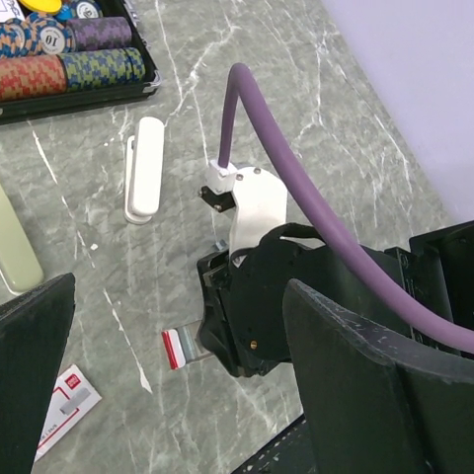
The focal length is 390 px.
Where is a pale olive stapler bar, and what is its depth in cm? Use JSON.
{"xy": [2, 232], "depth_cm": 31.4}
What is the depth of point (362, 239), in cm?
55.1
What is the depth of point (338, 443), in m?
0.092
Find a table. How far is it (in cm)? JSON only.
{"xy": [303, 110], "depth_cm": 59.3}
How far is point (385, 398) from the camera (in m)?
0.069
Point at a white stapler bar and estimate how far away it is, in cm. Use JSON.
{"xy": [146, 168], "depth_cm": 38.9}
